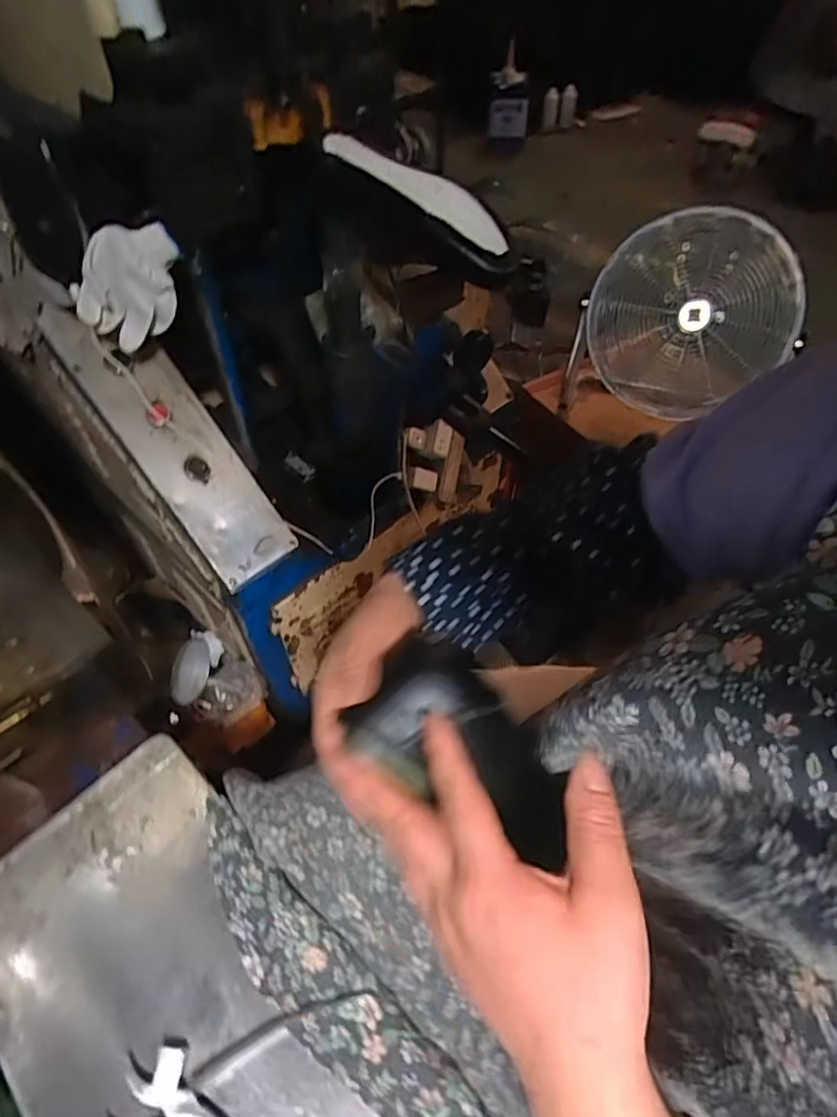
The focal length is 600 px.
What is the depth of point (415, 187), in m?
0.62
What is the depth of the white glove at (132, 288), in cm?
70.8
